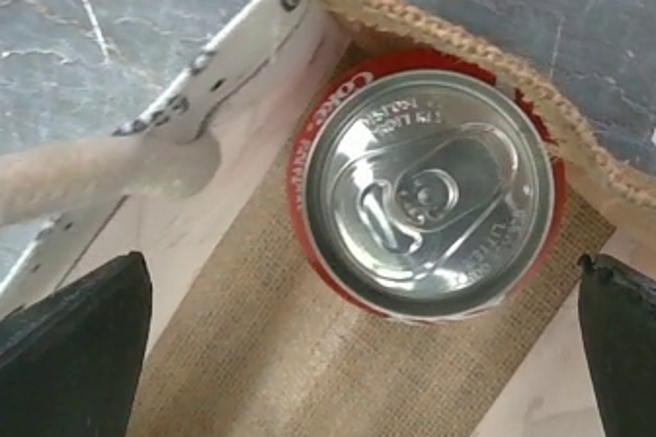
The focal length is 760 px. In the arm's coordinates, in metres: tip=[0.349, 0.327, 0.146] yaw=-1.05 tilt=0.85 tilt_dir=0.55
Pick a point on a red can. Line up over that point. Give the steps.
Red can: pixel (428, 194)
Spot straight below the gripper: (364, 271)
Offset right in the picture ≈ 0.014 m
Offset up in the picture ≈ 0.017 m
Picture right, in the arm's axes = (cos(yaw), sin(yaw)) = (cos(-1.05), sin(-1.05)) = (0.498, -0.867)
Picture up, in the arm's axes = (-sin(yaw), cos(yaw)) = (0.867, 0.498)
Move = offset right · picture right + offset up · picture up = 0.014 · (0.498, -0.867) + 0.017 · (0.867, 0.498) = (0.022, -0.004) m
New position = tip + move = (0.349, 0.327) + (0.022, -0.004) = (0.371, 0.323) m
Distance to move = √(0.022² + (-0.004)²) = 0.022 m
Lined up to begin with (within 0.02 m)? 0.022 ≥ 0.02, so no
